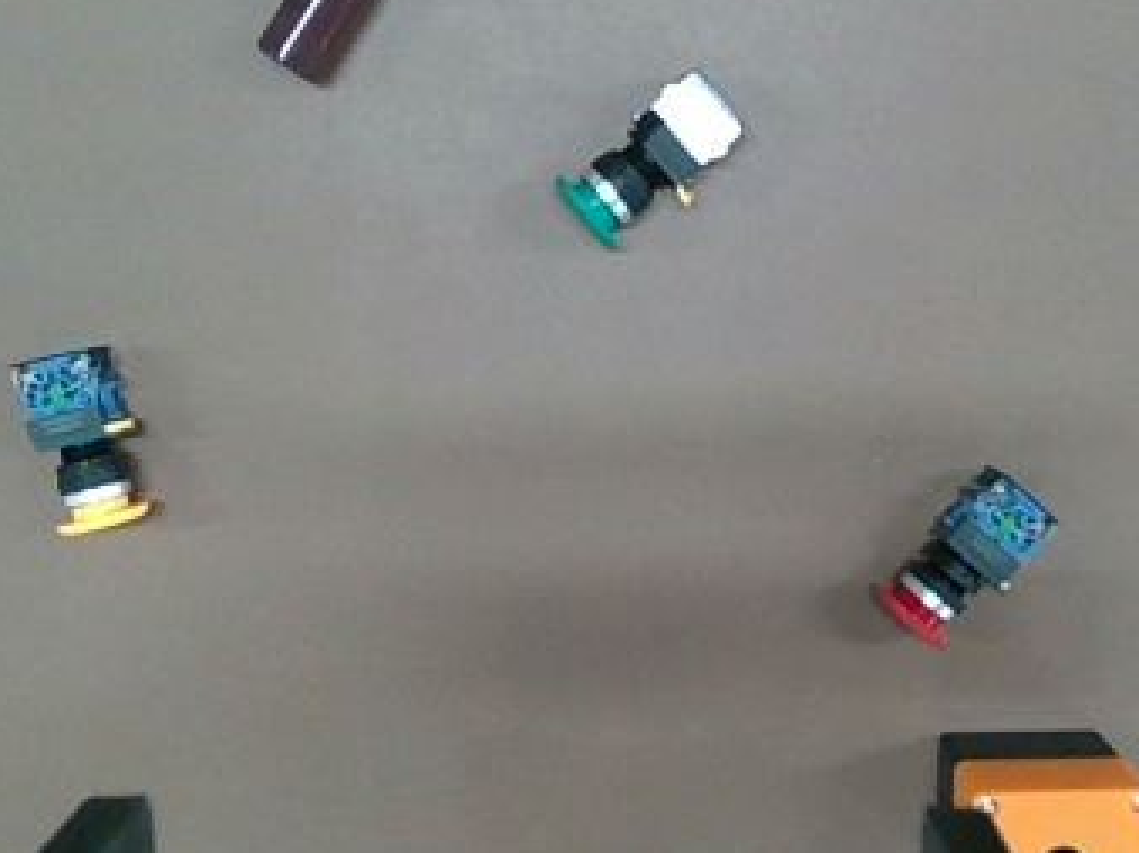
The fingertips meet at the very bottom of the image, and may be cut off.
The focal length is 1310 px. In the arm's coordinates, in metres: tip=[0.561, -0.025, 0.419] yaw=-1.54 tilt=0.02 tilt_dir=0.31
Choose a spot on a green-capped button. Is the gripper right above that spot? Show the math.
Green-capped button: at (645, 163)
Where the gripper would land: (608, 405)
Error right in the picture ~ 0.017 m
Error up in the picture ~ 0.105 m
Picture right, in the arm's axes = (cos(yaw), sin(yaw)) = (cos(-1.54), sin(-1.54)) = (0.031, -1.000)
Picture up, in the arm's axes = (-sin(yaw), cos(yaw)) = (1.000, 0.031)
Move = error right * picture right + error up * picture up = 0.017 * (0.031, -1.000) + 0.105 * (1.000, 0.031) = (0.106, -0.014) m
Goal = tip + move = (0.561, -0.025) + (0.106, -0.014) = (0.667, -0.039) m
Distance to move = sqrt(0.106**2 + (-0.014)**2) = 0.107 m
Lined up (within 0.02 m)? 0.107 >= 0.02, so no
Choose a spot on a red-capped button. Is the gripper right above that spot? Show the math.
Red-capped button: at (965, 554)
Where the gripper would land: (608, 405)
Error right in the picture ~ 0.153 m
Error up in the picture ~ -0.064 m
Picture right, in the arm's axes = (cos(yaw), sin(yaw)) = (cos(-1.54), sin(-1.54)) = (0.031, -1.000)
Picture up, in the arm's axes = (-sin(yaw), cos(yaw)) = (1.000, 0.031)
Move = error right * picture right + error up * picture up = 0.153 * (0.031, -1.000) + (-0.064) * (1.000, 0.031) = (-0.059, -0.155) m
Goal = tip + move = (0.561, -0.025) + (-0.059, -0.155) = (0.502, -0.180) m
Distance to move = sqrt((-0.059)**2 + (-0.155)**2) = 0.166 m
Lined up (within 0.02 m)? 0.166 >= 0.02, so no
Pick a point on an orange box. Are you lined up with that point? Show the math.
Orange box: at (1056, 831)
Where the gripper would land: (608, 405)
Error right in the picture ~ 0.186 m
Error up in the picture ~ -0.177 m
Picture right, in the arm's axes = (cos(yaw), sin(yaw)) = (cos(-1.54), sin(-1.54)) = (0.031, -1.000)
Picture up, in the arm's axes = (-sin(yaw), cos(yaw)) = (1.000, 0.031)
Move = error right * picture right + error up * picture up = 0.186 * (0.031, -1.000) + (-0.177) * (1.000, 0.031) = (-0.171, -0.191) m
Goal = tip + move = (0.561, -0.025) + (-0.171, -0.191) = (0.390, -0.216) m
Distance to move = sqrt((-0.171)**2 + (-0.191)**2) = 0.256 m
Lined up (within 0.02 m)? 0.256 >= 0.02, so no
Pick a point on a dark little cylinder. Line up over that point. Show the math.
Dark little cylinder: at (325, 18)
Where the gripper would land: (608, 405)
Error right in the picture ~ -0.114 m
Error up in the picture ~ 0.167 m
Picture right, in the arm's axes = (cos(yaw), sin(yaw)) = (cos(-1.54), sin(-1.54)) = (0.031, -1.000)
Picture up, in the arm's axes = (-sin(yaw), cos(yaw)) = (1.000, 0.031)
Move = error right * picture right + error up * picture up = -0.114 * (0.031, -1.000) + 0.167 * (1.000, 0.031) = (0.163, 0.119) m
Goal = tip + move = (0.561, -0.025) + (0.163, 0.119) = (0.724, 0.094) m
Distance to move = sqrt(0.163**2 + 0.119**2) = 0.202 m
Lined up before moving (within 0.02 m)? 0.202 >= 0.02, so no
